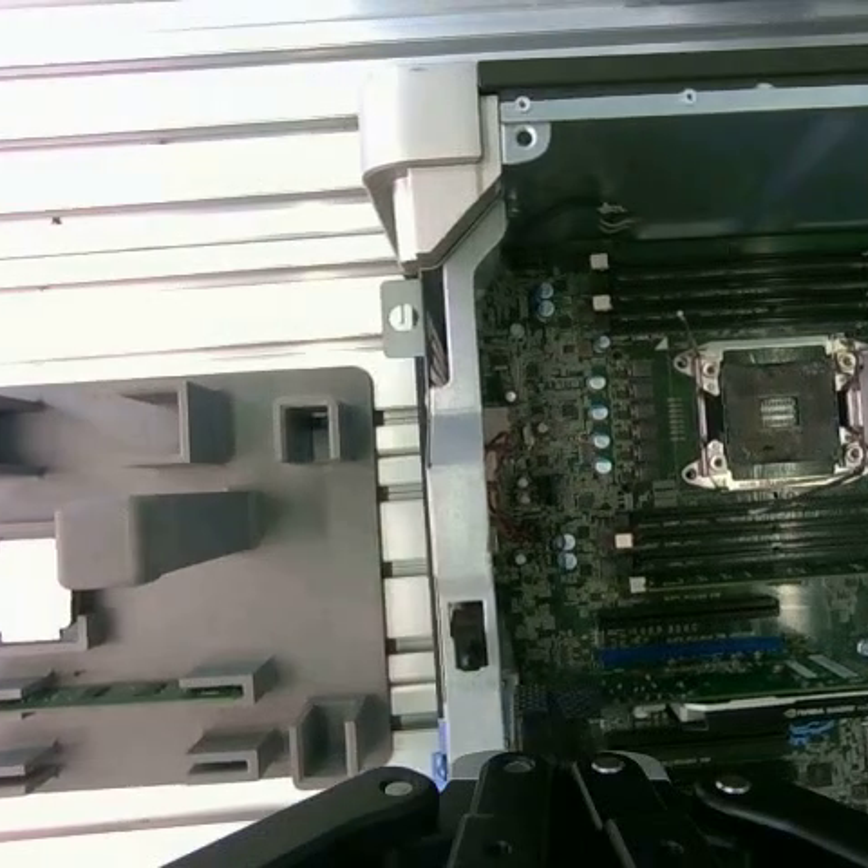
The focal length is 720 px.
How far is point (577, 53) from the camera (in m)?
0.387
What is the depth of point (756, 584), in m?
0.357
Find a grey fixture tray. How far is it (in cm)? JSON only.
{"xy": [205, 505], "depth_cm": 30.2}
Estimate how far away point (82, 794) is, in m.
0.365
